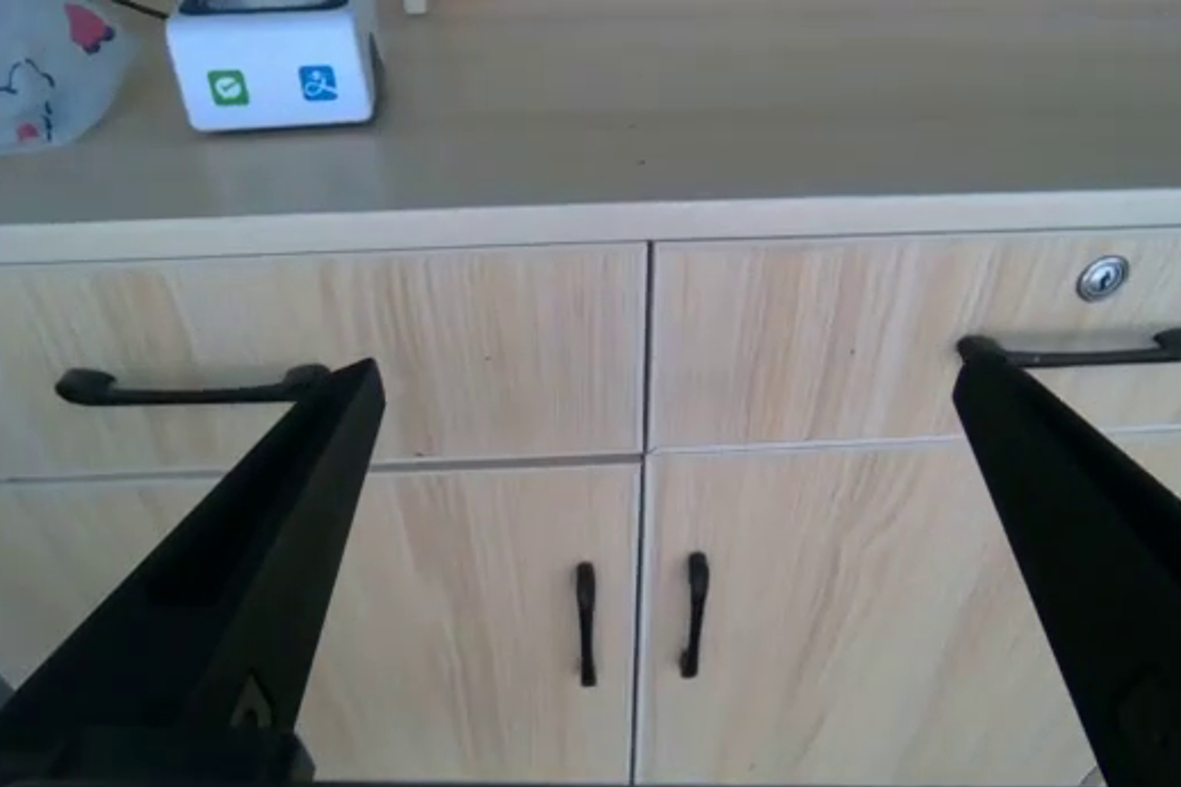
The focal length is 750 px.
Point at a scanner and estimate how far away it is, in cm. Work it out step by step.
Position in the image: (272, 69)
Opposite edges: (172, 66), (379, 66)
Apparent span = 379 − 172 = 207 px
Physical span ≈ 10.2 cm
Depth = focal length × physical span / apparent span = 750 × 10.2 / 207 = 37.0 cm
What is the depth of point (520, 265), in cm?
34.6
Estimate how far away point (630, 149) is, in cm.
38.3
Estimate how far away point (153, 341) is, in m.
0.362
